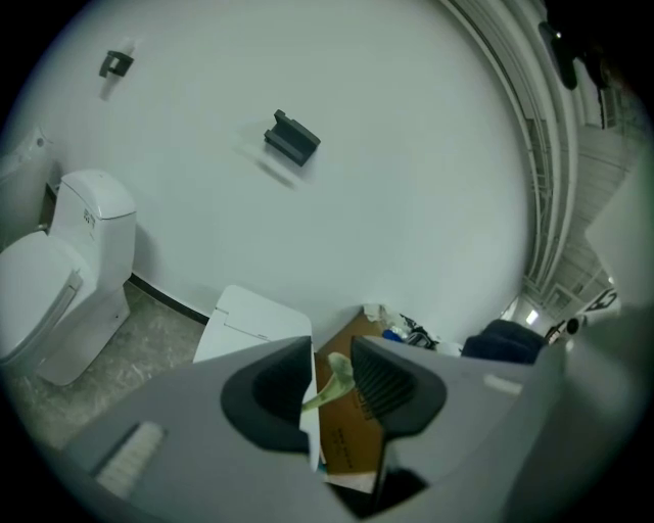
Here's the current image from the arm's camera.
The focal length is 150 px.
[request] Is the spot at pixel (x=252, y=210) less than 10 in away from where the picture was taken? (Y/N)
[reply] N.
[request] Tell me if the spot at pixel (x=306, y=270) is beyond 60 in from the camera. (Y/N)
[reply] N.
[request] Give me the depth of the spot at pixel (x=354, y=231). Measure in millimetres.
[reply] Roughly 673 mm.
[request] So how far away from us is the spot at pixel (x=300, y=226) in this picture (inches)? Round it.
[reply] Roughly 24 in.
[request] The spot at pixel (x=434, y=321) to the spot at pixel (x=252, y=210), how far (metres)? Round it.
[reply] Roughly 1.62 m.
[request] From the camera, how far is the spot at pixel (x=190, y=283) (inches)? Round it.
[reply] Roughly 24 in.
